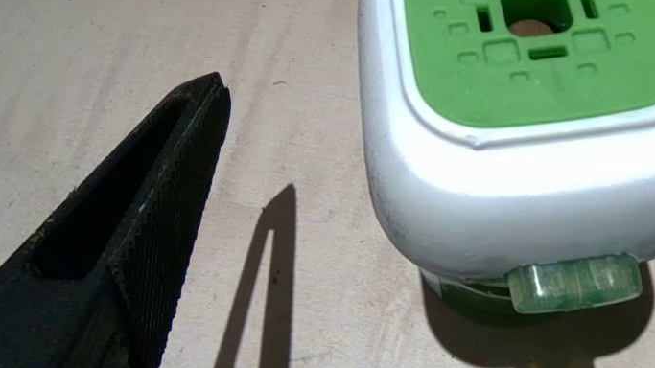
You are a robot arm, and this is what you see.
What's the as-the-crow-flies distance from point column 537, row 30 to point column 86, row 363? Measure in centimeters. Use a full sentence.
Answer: The distance of point column 537, row 30 from point column 86, row 363 is about 7.2 centimeters.
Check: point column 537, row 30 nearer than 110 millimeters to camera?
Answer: Yes.
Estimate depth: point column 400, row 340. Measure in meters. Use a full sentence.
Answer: Point column 400, row 340 appears at a camera distance of 0.143 meters.
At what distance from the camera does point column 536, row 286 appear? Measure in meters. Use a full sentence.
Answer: Point column 536, row 286 appears at a camera distance of 0.078 meters.
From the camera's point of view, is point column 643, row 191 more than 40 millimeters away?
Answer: Yes.
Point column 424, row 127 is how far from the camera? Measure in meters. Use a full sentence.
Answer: From where the picture was taken, point column 424, row 127 is about 0.079 meters away.
